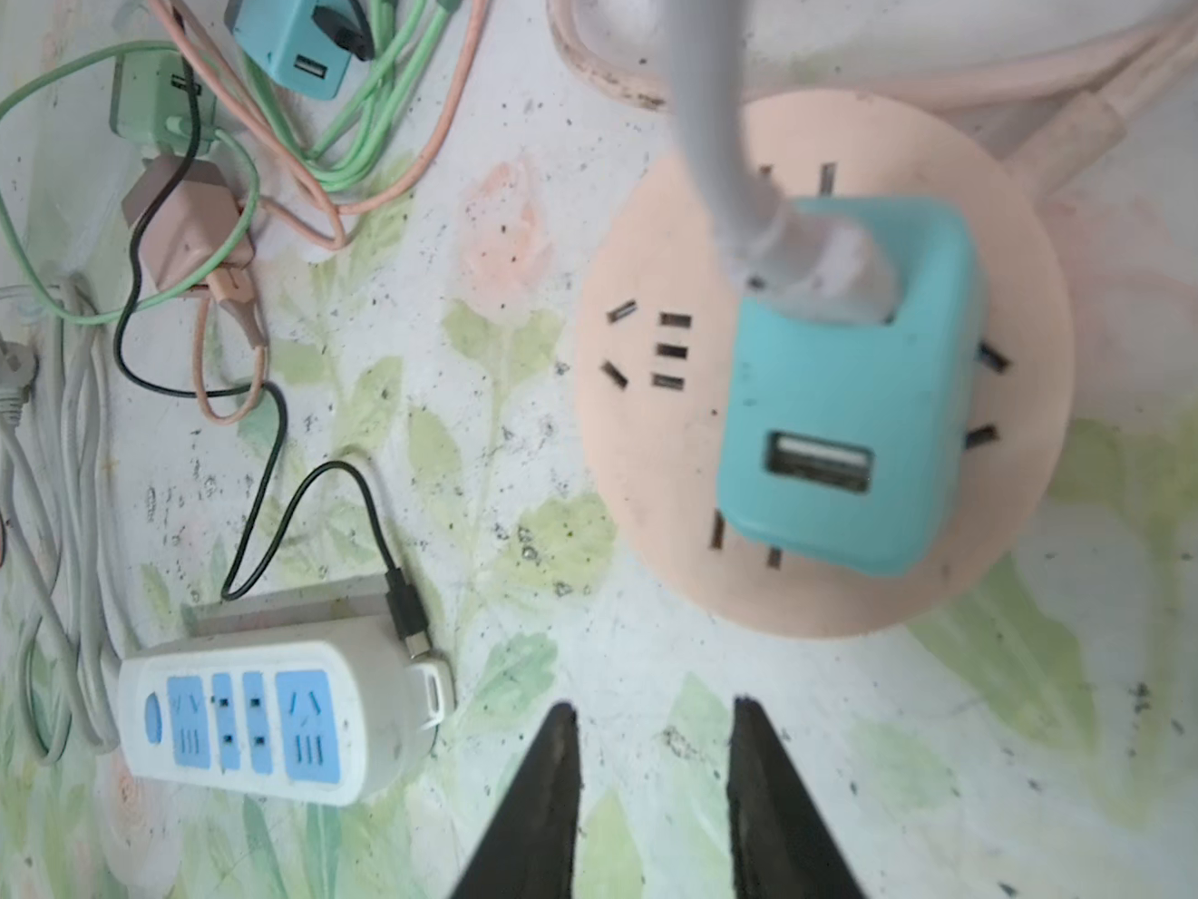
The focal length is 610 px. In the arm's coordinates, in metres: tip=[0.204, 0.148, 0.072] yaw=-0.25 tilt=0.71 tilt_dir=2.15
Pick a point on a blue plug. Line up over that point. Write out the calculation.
Blue plug: at (286, 43)
Where the gripper would land: (788, 604)
Offset right in the picture ≈ -0.180 m
Offset up in the picture ≈ 0.168 m
Picture right, in the arm's axes = (cos(yaw), sin(yaw)) = (cos(-0.25), sin(-0.25)) = (0.969, -0.247)
Picture up, in the arm's axes = (-sin(yaw), cos(yaw)) = (0.247, 0.969)
Move = offset right × picture right + offset up × picture up = -0.180 × (0.969, -0.247) + 0.168 × (0.247, 0.969) = (-0.133, 0.207) m
New position = tip + move = (0.204, 0.148) + (-0.133, 0.207) = (0.071, 0.355) m
Length of the move = √((-0.133)² + 0.207²) = 0.246 m
Lined up before the move (within 0.02 m)? 0.246 ≥ 0.02, so no
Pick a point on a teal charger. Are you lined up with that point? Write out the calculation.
Teal charger: at (842, 451)
Where the gripper would land: (788, 604)
Offset right in the picture ≈ 0.032 m
Offset up in the picture ≈ 0.044 m
Picture right, in the arm's axes = (cos(yaw), sin(yaw)) = (cos(-0.25), sin(-0.25)) = (0.969, -0.247)
Picture up, in the arm's axes = (-sin(yaw), cos(yaw)) = (0.247, 0.969)
Move = offset right × picture right + offset up × picture up = 0.032 × (0.969, -0.247) + 0.044 × (0.247, 0.969) = (0.042, 0.035) m
New position = tip + move = (0.204, 0.148) + (0.042, 0.035) = (0.246, 0.183) m
Length of the move = √(0.042² + 0.035²) = 0.055 m
Lined up (within 0.02 m)? 0.055 ≥ 0.02, so no
